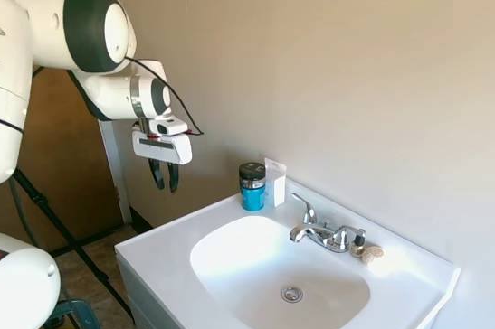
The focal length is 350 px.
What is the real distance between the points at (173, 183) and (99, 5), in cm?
62.2
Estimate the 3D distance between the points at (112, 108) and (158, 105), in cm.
10.0
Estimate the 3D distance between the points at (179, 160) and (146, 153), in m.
0.14
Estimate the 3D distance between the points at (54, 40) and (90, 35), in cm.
4.2
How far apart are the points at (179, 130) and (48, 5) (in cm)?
51.7
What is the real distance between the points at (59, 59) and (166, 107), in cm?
41.1
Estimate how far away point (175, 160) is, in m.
0.94
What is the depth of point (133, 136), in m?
1.00
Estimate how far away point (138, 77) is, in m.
0.80
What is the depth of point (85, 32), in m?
0.40
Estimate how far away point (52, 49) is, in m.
0.41
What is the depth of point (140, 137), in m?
0.98
